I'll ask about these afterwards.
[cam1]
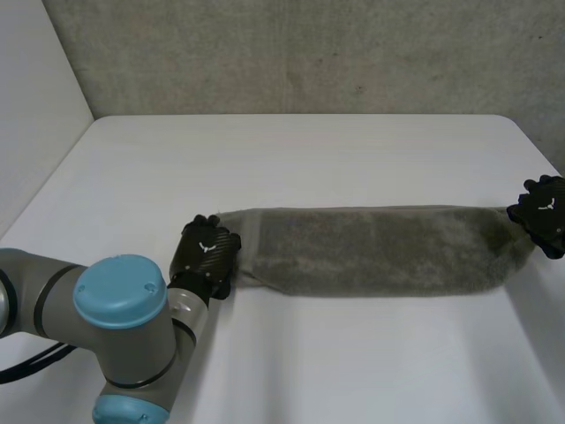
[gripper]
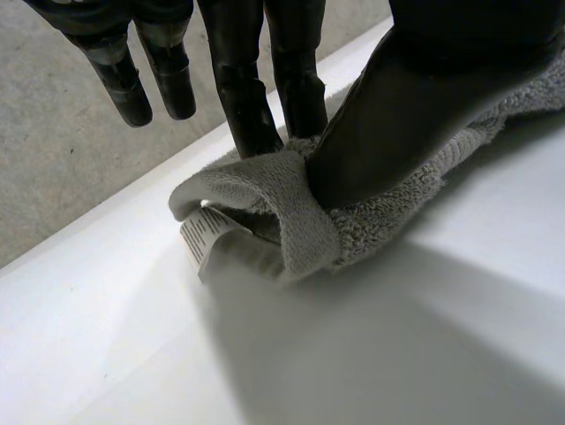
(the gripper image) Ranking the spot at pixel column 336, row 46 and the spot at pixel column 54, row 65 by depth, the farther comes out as the spot at pixel column 336, row 46.
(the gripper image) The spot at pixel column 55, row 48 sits 0.55 metres from the camera.
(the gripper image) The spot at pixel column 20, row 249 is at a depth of 0.59 metres.
